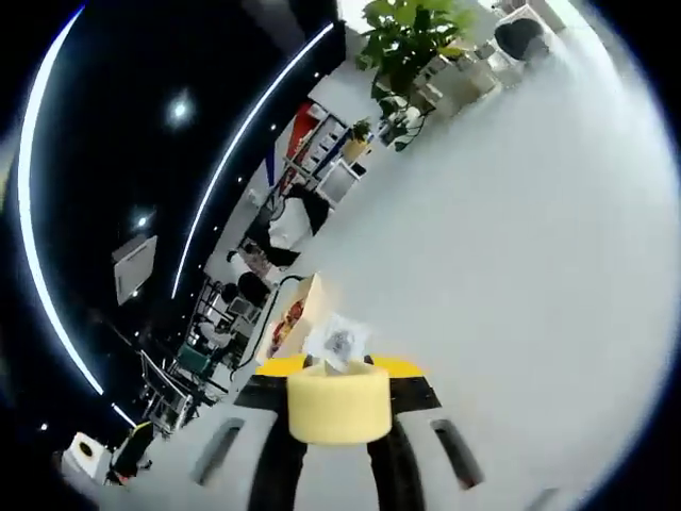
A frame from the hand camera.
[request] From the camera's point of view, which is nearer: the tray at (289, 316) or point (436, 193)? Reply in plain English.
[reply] Point (436, 193), by the look of it.
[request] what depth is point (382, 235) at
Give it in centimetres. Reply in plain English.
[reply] It's roughly 33.8 cm from the lens.
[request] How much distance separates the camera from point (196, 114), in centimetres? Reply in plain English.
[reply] 211.7 cm.
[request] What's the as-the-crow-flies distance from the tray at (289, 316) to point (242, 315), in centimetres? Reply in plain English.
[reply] Roughly 391.4 cm in a straight line.
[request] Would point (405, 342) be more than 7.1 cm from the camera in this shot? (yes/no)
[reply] yes
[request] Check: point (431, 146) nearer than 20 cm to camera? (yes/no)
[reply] no
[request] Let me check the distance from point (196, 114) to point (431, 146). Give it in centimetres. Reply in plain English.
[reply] Looks like 316.3 cm.
